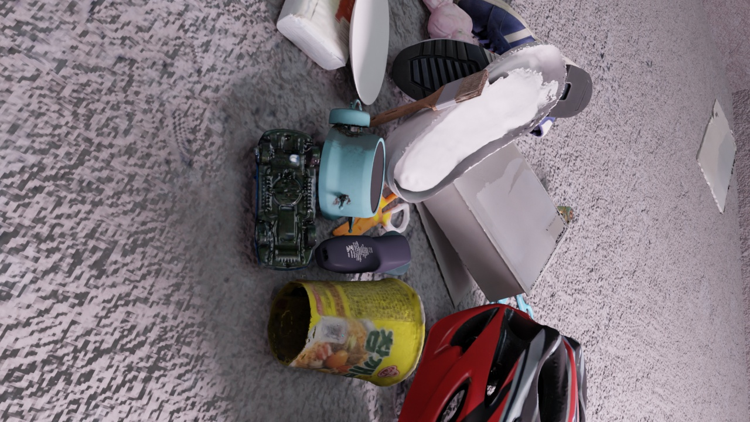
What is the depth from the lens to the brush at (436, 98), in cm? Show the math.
Opposite edges: (369, 125), (487, 80)
True span across the line of sight ~ 12.7 cm
Span in pixels = sqrt((487 - 369)**2 + (125 - 80)**2) = 126 px
Focal length ~ 540 px
Distance = focal length * true span / span in pixels = 540 * 12.7 / 126 = 54.4 cm
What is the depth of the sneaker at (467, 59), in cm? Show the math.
Opposite edges: (392, 64), (592, 93)
True span across the line of sight ~ 25.4 cm
Span in pixels = sqrt((592 - 392)**2 + (93 - 64)**2) = 202 px
Distance = focal length * true span / span in pixels = 540 * 25.4 / 202 = 67.9 cm
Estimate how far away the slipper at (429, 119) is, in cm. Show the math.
Opposite edges: (386, 183), (565, 62)
True span across the line of sight ~ 23.1 cm
Span in pixels = sqrt((565 - 386)**2 + (183 - 62)**2) = 216 px
Distance = focal length * true span / span in pixels = 540 * 23.1 / 216 = 57.8 cm
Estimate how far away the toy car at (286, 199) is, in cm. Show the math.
Opposite edges: (286, 129), (286, 270)
True span across the line of sight ~ 12.0 cm
Span in pixels = 270 - 129 = 141 px
Distance = focal length * true span / span in pixels = 540 * 12.0 / 141 = 46.0 cm
